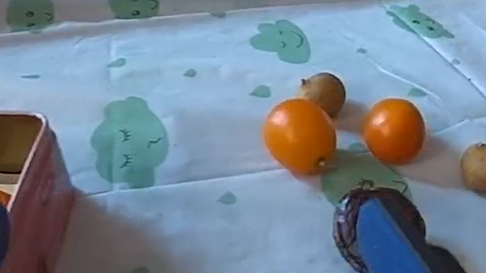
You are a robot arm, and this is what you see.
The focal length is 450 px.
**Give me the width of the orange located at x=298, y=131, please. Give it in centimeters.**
3.7 centimeters

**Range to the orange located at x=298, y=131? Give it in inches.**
8.2 inches

